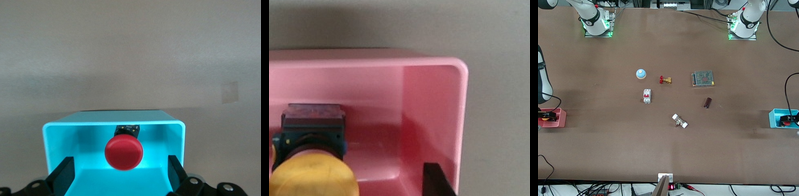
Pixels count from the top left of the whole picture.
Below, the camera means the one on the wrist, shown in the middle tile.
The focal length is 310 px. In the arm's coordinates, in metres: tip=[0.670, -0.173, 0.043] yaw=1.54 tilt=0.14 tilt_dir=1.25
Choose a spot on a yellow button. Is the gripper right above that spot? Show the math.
Yellow button: at (311, 194)
Going straight down, the gripper lands at: (334, 170)
Offset right in the image ~ -0.012 m
Offset up in the image ~ 0.012 m (measured in the arm's xy plane; from this camera angle, the point appears below the landing spot)
Image right, in the arm's axes = (cos(yaw), sin(yaw)) = (cos(1.54), sin(1.54)) = (0.031, 1.000)
Image up, in the arm's axes = (-sin(yaw), cos(yaw)) = (-1.000, 0.031)
Move = offset right * image right + offset up * image up = -0.012 * (0.031, 1.000) + 0.012 * (-1.000, 0.031) = (-0.012, -0.012) m
New position = tip + move = (0.670, -0.173) + (-0.012, -0.012) = (0.658, -0.185) m
Distance to move = sqrt((-0.012)**2 + (-0.012)**2) = 0.017 m
Lined up (within 0.02 m)? 0.017 < 0.02, so yes
